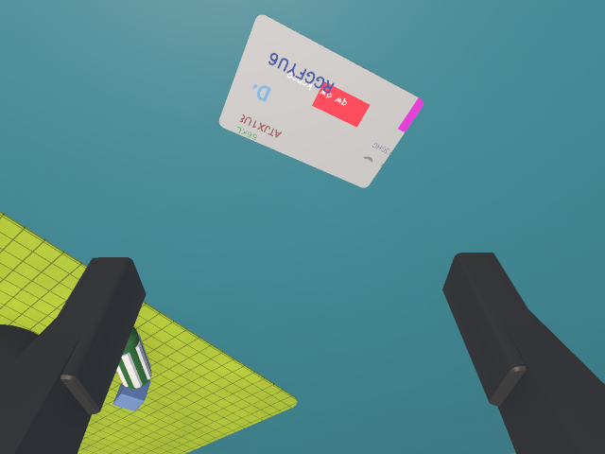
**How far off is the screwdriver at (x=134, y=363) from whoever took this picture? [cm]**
The camera is 26.8 cm from the screwdriver at (x=134, y=363).

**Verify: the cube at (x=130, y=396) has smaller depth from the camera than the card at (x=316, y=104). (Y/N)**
N.

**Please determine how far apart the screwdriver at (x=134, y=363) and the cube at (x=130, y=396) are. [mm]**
Approximately 49 mm.

